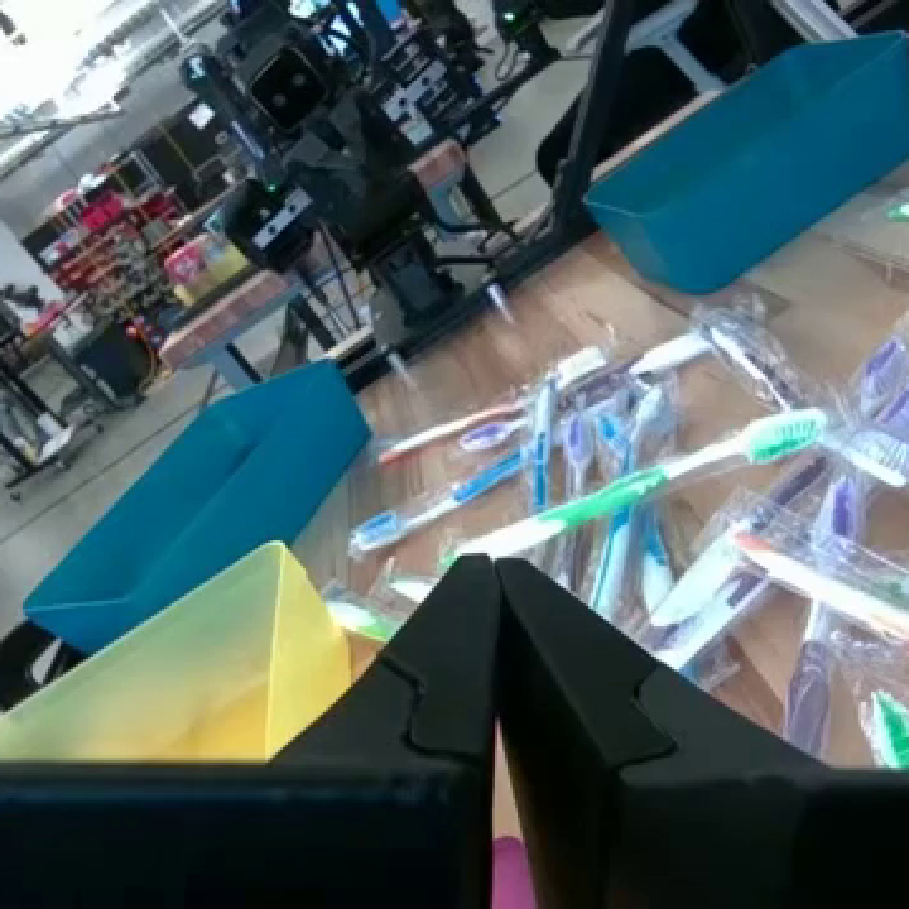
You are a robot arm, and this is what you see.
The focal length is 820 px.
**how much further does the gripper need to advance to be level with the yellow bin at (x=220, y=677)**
30.7 cm.

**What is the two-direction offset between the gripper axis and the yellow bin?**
13.4 cm left; 22.5 cm down.

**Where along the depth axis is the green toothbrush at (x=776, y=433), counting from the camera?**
33.9 cm.

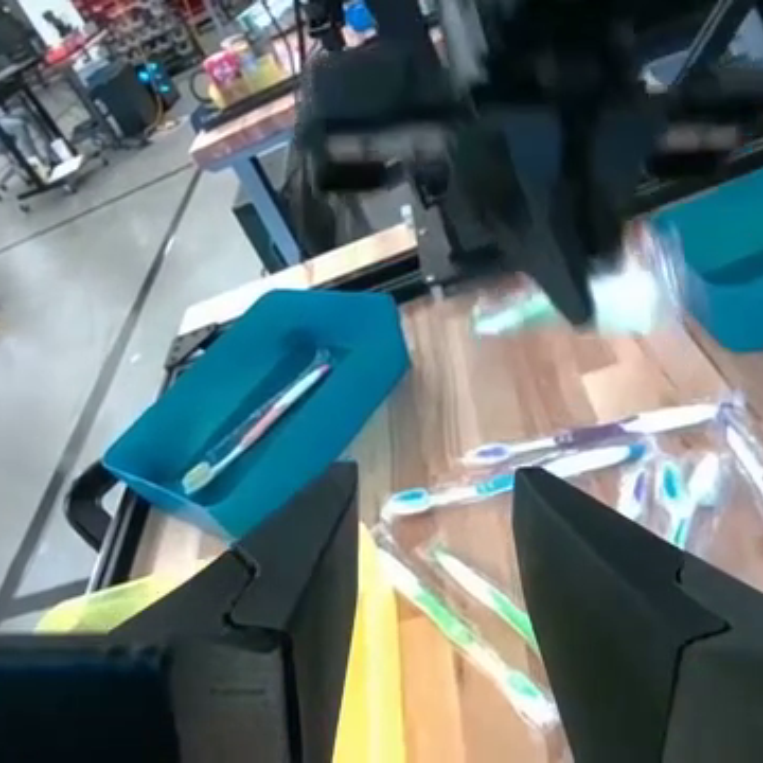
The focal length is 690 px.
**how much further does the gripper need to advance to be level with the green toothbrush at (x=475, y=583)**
29.0 cm.

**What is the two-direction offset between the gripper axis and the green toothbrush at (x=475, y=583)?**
5.0 cm right; 22.5 cm down.

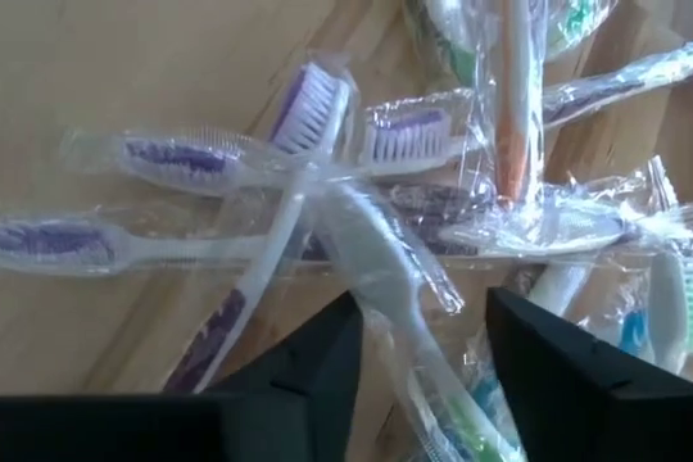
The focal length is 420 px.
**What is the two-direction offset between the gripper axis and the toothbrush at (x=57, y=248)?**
9.3 cm left; 1.6 cm up.

